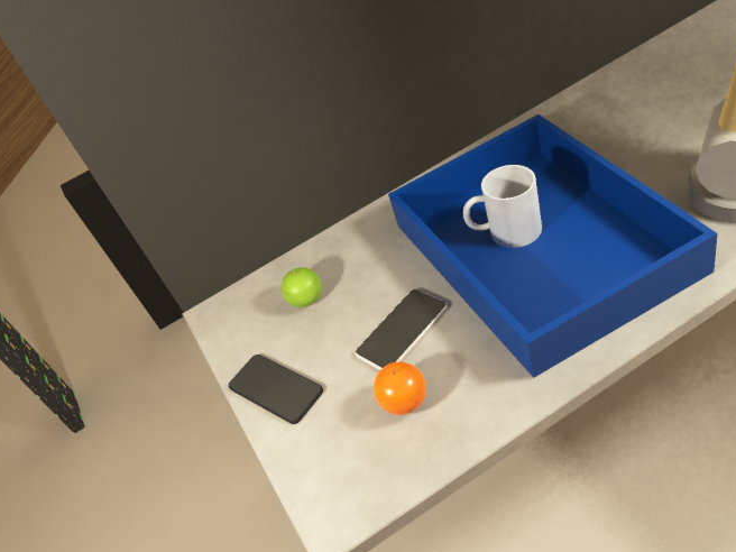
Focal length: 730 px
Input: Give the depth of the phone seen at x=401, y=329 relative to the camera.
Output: The distance from the camera to the phone seen at x=401, y=329 is 1094 millimetres.
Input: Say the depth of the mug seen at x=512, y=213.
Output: The mug seen at x=512, y=213 has a depth from the camera of 1106 millimetres.
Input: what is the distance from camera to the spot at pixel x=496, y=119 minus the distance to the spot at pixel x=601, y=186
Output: Along the depth axis, the spot at pixel x=496, y=119 lies beyond the spot at pixel x=601, y=186 by 504 millimetres.
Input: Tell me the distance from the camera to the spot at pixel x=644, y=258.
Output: The scene depth at the spot at pixel x=644, y=258 is 1073 millimetres.
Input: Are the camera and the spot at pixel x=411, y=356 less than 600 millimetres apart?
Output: nope
